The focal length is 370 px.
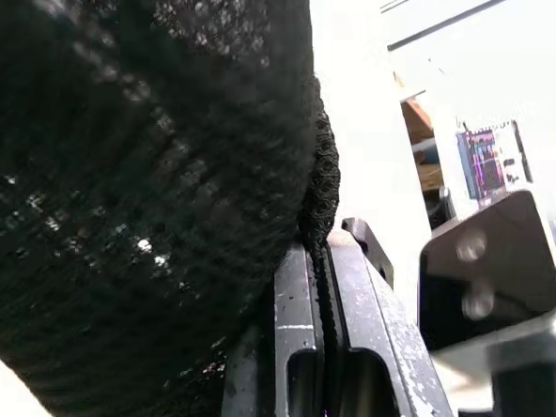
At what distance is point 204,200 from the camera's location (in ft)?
0.20

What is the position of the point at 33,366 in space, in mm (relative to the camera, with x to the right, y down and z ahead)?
(-46, 30, 68)

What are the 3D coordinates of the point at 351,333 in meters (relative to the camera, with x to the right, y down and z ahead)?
(0.012, 0.021, 0.061)

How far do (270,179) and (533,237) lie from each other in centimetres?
6.7

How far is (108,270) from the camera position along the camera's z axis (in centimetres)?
6.1

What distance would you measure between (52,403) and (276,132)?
7.0 centimetres

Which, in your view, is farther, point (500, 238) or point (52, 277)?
point (500, 238)

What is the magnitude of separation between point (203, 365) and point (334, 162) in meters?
0.05

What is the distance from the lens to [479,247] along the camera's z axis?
0.09m

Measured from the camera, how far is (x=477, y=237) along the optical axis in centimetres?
9.3

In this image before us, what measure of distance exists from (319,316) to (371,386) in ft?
0.04

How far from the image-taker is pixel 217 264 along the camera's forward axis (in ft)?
0.21

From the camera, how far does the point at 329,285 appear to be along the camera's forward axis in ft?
0.22

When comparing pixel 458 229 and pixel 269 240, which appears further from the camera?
pixel 458 229

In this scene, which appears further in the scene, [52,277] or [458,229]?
[458,229]

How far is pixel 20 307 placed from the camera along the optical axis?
61mm

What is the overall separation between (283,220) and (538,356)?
72mm

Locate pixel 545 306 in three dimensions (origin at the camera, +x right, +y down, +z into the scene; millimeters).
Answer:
(56, 21, 78)

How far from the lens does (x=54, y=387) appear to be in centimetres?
7.0

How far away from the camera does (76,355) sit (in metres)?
0.07

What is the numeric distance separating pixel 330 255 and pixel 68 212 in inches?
1.91
